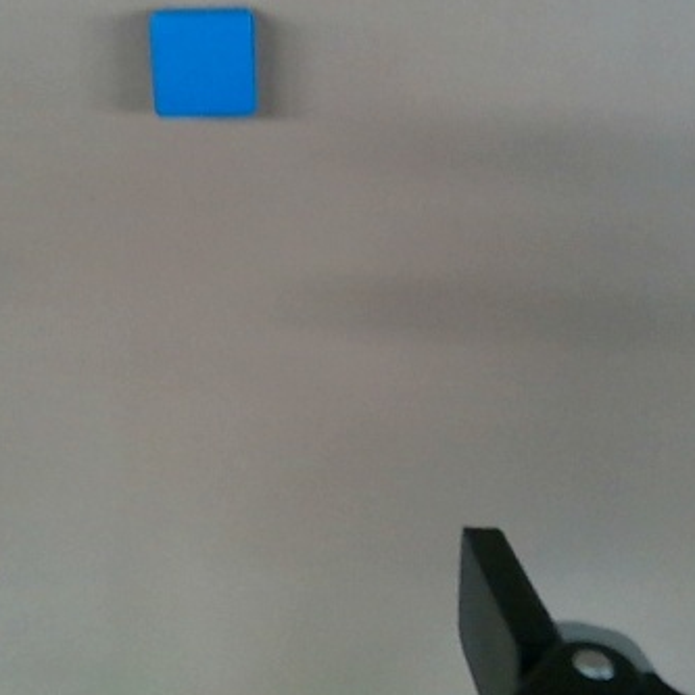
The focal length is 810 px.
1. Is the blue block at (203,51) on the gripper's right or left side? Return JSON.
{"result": "left"}
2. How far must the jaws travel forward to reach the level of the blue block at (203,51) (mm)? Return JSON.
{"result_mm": 239}
